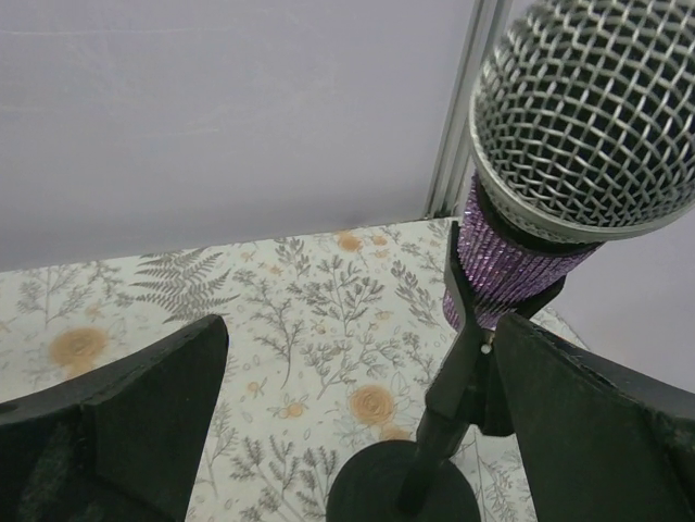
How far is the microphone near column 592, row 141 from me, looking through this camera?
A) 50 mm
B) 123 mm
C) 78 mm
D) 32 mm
C)
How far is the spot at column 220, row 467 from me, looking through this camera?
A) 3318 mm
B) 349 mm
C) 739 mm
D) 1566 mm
B)
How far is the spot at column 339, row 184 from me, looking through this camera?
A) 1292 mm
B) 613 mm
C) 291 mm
B)
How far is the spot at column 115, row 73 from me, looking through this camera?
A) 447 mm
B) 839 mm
A)
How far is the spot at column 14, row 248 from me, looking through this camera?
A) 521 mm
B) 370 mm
A)
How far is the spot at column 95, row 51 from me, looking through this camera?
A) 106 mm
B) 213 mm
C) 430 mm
C)
